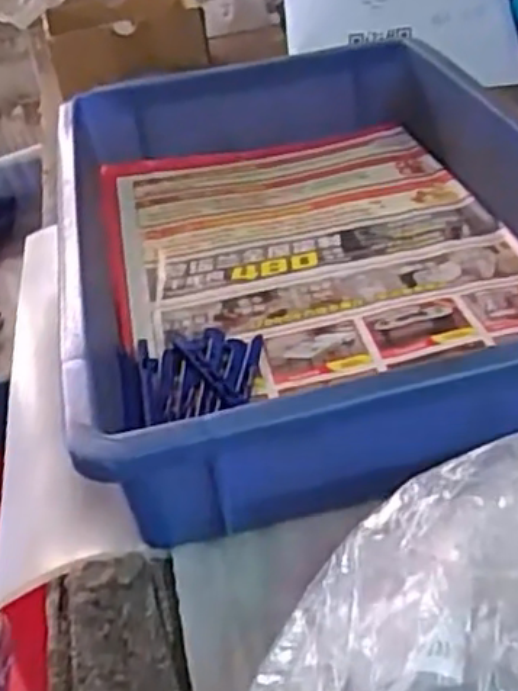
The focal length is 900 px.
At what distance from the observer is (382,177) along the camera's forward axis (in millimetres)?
660

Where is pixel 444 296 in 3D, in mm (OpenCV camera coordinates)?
(109, -29, 521)

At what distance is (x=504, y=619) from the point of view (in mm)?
288

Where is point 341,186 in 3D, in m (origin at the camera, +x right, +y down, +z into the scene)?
(0.061, -0.118, 0.657)

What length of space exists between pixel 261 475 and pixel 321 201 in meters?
0.310

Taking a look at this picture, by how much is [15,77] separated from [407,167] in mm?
841

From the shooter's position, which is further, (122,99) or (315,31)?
(315,31)

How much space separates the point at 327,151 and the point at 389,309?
230 mm

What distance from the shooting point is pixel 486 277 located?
534 mm

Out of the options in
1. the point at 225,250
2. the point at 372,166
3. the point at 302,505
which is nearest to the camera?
the point at 302,505

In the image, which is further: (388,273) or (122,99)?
(122,99)

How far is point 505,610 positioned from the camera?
288 millimetres

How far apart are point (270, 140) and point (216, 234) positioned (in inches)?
5.56

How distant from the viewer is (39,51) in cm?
137.2

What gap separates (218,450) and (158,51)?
0.656m

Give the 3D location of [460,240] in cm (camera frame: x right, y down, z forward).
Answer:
(13.0, -6.8, 57.2)

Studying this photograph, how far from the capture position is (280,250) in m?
0.591

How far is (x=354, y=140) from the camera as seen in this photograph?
715 millimetres

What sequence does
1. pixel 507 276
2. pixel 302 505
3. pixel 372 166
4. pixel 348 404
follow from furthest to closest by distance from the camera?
pixel 372 166, pixel 507 276, pixel 302 505, pixel 348 404

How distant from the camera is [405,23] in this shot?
2.745 ft

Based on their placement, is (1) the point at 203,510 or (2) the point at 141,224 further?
(2) the point at 141,224

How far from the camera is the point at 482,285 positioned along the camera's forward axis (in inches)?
20.74

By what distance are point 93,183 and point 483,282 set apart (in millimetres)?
325
